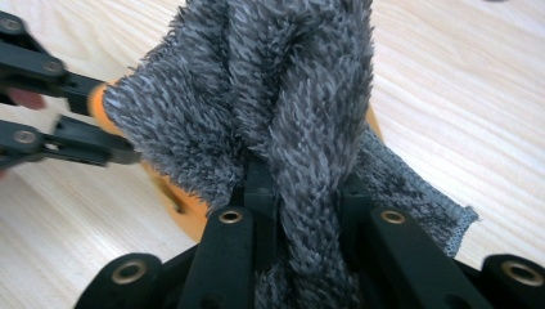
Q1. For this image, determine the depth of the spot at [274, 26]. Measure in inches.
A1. around 2.9 in

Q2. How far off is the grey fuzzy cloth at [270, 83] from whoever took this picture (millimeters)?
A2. around 80 mm

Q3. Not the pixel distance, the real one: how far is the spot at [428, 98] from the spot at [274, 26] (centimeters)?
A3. around 19.7 cm

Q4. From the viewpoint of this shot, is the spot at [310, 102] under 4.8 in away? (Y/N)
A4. Y

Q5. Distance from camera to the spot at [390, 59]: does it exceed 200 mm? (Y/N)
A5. Y

